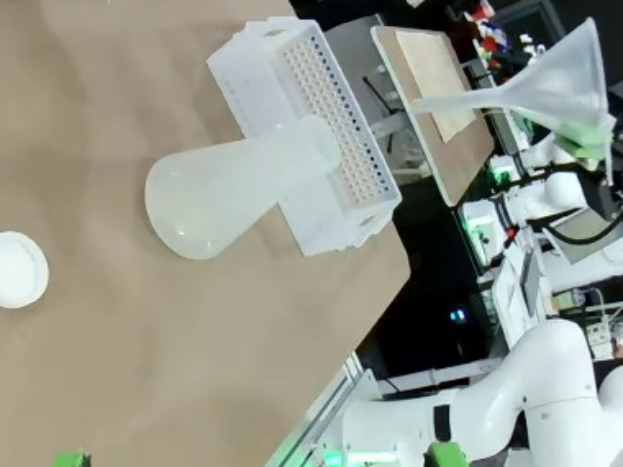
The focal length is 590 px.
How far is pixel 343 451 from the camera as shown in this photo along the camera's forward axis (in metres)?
0.869

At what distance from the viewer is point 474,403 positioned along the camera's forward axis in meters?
0.813

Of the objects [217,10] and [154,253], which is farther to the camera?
[217,10]

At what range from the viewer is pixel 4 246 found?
372 millimetres

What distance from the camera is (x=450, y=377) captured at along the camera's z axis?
2127 millimetres

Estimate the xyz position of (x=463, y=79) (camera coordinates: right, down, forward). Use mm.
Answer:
(706, -721, 2643)

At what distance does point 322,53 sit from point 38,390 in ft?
2.043

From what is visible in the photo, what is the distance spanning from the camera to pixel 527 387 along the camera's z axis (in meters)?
0.771

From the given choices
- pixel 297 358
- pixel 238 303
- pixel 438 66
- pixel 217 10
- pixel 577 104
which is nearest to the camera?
pixel 577 104

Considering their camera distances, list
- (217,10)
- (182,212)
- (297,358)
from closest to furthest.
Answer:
(182,212)
(297,358)
(217,10)

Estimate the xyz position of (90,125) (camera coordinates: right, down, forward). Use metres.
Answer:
(-0.191, -0.099, 0.492)

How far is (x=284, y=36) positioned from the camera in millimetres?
761

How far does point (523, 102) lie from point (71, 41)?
1.292 feet

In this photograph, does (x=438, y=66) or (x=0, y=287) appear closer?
(x=0, y=287)

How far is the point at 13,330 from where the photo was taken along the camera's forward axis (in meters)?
0.365

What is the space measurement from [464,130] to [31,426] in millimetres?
2198

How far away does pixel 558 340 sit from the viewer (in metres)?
0.761

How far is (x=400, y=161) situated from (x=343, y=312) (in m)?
2.969

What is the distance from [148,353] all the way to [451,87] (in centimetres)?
212.8

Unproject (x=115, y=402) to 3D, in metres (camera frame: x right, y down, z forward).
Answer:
(-0.148, 0.126, 0.418)

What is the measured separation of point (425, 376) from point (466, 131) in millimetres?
989

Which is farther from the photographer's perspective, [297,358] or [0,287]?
[297,358]

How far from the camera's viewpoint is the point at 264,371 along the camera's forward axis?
0.584 meters
